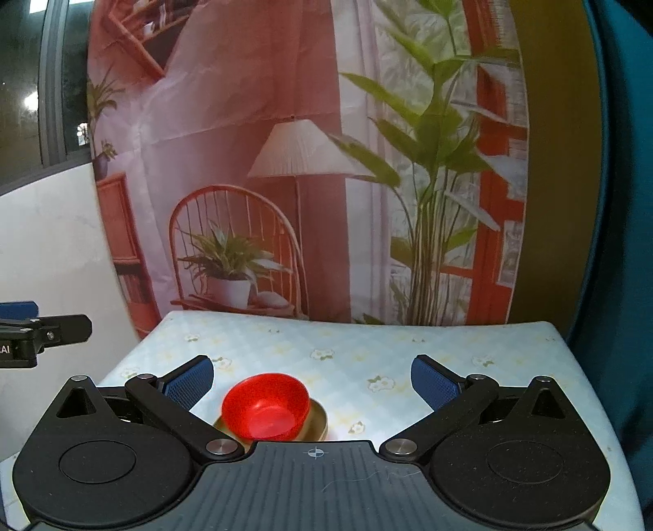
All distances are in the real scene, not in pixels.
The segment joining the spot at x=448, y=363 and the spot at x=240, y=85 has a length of 73.0 cm.
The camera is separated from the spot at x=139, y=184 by 76.9 cm.
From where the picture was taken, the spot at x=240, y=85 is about 57.4 cm away.
